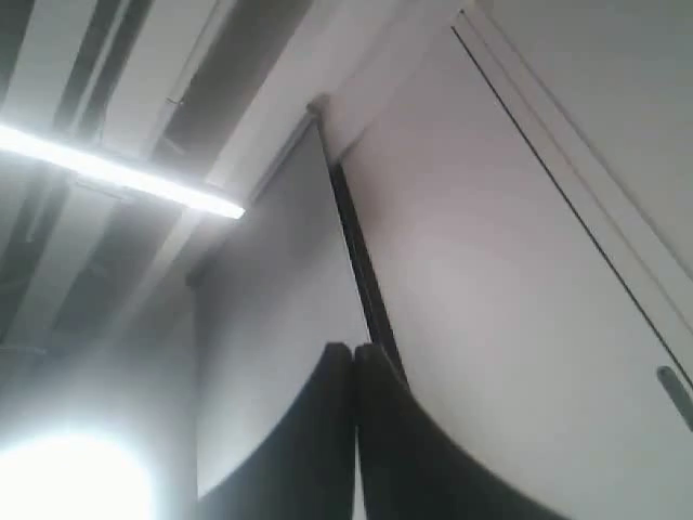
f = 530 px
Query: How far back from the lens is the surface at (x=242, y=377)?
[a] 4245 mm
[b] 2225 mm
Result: b
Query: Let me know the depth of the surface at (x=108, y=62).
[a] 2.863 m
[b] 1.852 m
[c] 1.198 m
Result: b
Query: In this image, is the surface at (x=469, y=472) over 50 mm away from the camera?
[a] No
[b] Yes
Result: b
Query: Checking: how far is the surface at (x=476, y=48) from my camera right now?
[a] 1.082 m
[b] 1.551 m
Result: b
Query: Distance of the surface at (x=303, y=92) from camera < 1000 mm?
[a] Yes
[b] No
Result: b
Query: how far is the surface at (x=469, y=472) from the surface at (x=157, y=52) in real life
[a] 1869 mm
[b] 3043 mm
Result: a
